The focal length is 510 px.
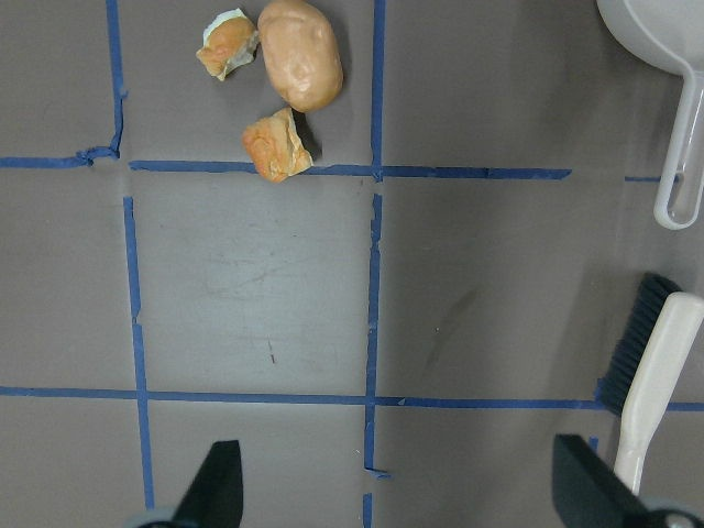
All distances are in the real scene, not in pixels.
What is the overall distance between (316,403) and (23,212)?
345mm

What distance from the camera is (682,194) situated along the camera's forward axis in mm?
415

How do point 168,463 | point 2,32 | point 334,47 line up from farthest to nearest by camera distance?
point 168,463 → point 2,32 → point 334,47

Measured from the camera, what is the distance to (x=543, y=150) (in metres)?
0.478

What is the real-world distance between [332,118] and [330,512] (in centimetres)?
42.0

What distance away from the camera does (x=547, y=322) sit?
515mm

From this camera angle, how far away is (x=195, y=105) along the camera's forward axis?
0.472 metres

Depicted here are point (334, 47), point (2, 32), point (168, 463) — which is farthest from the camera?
point (168, 463)

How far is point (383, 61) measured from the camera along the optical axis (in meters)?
0.462

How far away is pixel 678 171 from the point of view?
0.415 metres

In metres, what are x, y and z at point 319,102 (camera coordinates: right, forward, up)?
(-0.030, 0.435, 0.139)

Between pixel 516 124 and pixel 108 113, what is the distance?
0.379m

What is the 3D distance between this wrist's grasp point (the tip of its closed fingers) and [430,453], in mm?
419

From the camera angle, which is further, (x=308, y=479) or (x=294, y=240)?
(x=308, y=479)

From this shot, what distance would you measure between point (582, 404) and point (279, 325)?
1.070 ft

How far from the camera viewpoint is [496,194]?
1.600ft

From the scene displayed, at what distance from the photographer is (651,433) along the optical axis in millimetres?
486

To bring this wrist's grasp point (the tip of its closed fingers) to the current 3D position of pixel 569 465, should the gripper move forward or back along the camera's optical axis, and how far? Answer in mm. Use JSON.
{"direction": "back", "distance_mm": 25}

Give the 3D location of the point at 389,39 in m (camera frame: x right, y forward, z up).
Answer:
(0.031, 0.458, 0.204)

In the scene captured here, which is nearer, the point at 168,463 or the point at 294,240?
the point at 294,240

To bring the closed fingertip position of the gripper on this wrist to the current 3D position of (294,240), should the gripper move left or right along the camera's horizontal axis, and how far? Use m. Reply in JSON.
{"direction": "left", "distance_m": 0.072}

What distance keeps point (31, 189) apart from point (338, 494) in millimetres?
443

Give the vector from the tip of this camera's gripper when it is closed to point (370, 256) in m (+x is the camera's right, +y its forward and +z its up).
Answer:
(0.003, 0.342, 0.066)

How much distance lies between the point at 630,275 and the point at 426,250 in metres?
0.204

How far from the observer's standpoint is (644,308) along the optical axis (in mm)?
506

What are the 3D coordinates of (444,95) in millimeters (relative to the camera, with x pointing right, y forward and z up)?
(83, 468, 157)

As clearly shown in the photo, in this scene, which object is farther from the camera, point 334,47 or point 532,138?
point 532,138
